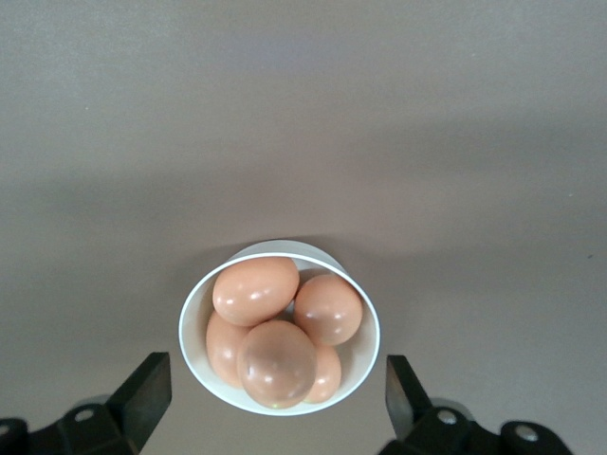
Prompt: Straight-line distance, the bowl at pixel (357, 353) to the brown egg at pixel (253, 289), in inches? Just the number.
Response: 3.2

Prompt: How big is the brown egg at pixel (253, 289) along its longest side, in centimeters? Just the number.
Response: 5.2

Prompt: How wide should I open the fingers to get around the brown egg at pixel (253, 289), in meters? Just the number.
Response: 0.037

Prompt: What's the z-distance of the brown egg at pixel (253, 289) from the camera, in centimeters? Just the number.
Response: 20.5

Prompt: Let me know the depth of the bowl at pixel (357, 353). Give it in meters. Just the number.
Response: 0.235

